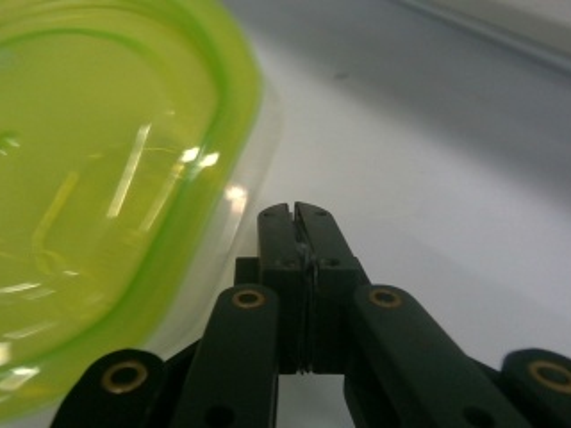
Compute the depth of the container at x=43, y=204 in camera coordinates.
Seen from the camera, the container at x=43, y=204 lies at a depth of 133mm.
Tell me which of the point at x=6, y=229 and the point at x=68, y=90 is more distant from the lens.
Looking at the point at x=6, y=229 and the point at x=68, y=90, the one further back is the point at x=68, y=90.
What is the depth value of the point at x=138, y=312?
The point at x=138, y=312 has a depth from the camera of 103mm.
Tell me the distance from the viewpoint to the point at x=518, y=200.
From the viewpoint of this photo, the point at x=518, y=200 is 120mm away.
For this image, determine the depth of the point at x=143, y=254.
The distance between the lens and the point at x=143, y=254 is 113mm.
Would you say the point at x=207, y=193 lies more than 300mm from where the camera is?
no
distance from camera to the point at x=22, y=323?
From the viewpoint of this photo, the point at x=22, y=323 is 107mm away.
